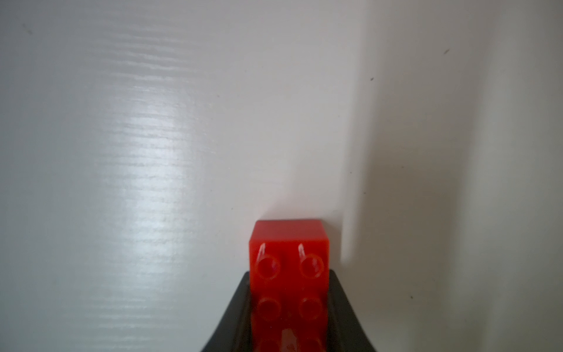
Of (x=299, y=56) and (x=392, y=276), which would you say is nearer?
(x=299, y=56)

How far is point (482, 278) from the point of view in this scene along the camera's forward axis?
0.11m

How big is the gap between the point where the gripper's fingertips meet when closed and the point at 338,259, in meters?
0.03

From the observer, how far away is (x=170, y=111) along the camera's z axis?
83 mm

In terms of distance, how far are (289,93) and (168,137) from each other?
0.06 m

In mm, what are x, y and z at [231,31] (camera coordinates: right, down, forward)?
(-22, -54, 81)

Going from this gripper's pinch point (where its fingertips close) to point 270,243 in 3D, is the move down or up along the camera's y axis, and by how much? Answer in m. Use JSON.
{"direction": "up", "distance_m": 0.025}

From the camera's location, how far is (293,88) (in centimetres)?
8.7

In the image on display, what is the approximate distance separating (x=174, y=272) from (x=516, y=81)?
0.19m

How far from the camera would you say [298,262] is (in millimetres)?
76

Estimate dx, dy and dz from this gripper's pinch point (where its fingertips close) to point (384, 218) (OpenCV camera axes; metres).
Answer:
(0.050, -0.029, 0.005)

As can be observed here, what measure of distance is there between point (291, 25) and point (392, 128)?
6.2 cm

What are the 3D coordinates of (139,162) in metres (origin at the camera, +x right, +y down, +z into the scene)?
(-0.062, -0.004, 0.085)

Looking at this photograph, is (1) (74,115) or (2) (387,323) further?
(2) (387,323)

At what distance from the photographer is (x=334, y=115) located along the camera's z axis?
9.0 cm

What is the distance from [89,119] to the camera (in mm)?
81

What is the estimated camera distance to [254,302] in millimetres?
77

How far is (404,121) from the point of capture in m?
0.09

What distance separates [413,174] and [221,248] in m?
0.10

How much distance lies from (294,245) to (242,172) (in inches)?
1.48

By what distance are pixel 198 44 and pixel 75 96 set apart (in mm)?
53

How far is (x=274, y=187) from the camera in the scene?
3.62 inches

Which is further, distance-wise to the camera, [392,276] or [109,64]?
[392,276]

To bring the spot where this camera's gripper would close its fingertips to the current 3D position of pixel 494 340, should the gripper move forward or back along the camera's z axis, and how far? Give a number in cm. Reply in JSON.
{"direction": "forward", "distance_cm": 2.6}

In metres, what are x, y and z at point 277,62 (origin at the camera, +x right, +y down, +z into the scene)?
(-0.003, -0.044, 0.084)
